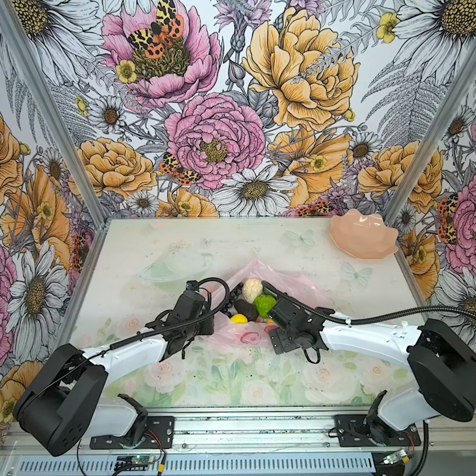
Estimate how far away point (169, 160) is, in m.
1.074
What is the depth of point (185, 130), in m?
0.986
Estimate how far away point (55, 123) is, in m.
0.925
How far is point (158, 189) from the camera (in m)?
1.174
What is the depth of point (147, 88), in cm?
88.6
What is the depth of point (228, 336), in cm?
86.2
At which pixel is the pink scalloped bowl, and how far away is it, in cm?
(363, 236), 113.8 cm
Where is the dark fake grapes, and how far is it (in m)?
(230, 299), 0.957 m
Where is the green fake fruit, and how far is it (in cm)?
(263, 303), 91.6 cm
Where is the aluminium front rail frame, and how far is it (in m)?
(198, 432), 0.769 m
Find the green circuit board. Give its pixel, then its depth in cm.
(140, 458), 72.2 cm
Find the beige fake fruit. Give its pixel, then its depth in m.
(250, 290), 0.959 m
